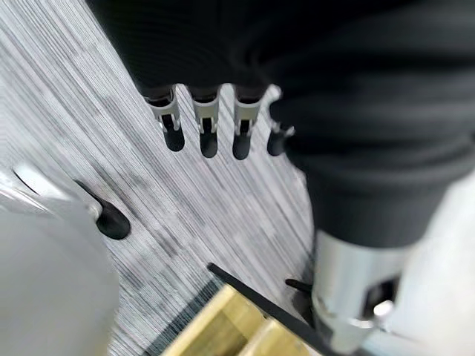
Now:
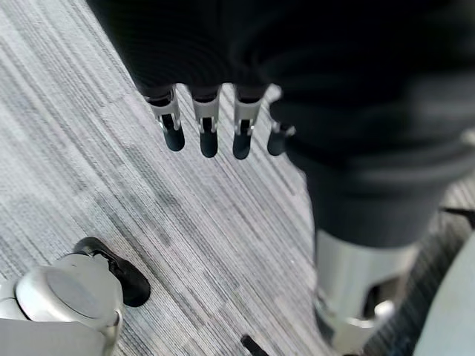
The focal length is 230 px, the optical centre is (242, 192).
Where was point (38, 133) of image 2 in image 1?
[15, 79]
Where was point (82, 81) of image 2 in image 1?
[55, 27]
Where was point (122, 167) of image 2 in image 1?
[100, 118]
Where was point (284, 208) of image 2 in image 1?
[246, 164]
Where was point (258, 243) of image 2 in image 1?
[223, 192]
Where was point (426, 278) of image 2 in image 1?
hidden
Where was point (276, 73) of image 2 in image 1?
on the gripper
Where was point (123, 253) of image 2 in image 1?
[105, 195]
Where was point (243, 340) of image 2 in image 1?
[208, 267]
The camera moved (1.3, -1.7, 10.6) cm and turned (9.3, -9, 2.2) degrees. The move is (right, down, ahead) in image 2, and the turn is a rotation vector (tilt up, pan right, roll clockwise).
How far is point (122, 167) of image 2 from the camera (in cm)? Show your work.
In image 1: (100, 118)
Lens distortion: small
With the camera's turn undone = (100, 118) rotated by (-9.3, 9, -2.2) degrees = (148, 166)
Parallax in x = 148 − 122 = 26 px
Pixels from centre = 148 − 242 = -94 px
Depth = (focal length × move right − pixels from centre × move ahead) / parallax = (230 × 1.3 − (-94) × 10.6) / 26 = (299 − (-996.4)) / 26 = 1295.4 / 26 = 49.8 cm
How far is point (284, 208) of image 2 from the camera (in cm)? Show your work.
In image 1: (246, 164)
Lens distortion: small
With the camera's turn undone = (246, 164) rotated by (-9.3, 9, -2.2) degrees = (282, 201)
Parallax in y = 201 − 208 = -7 px, too small to triangulate
Estimated depth ≈ 63.8 cm
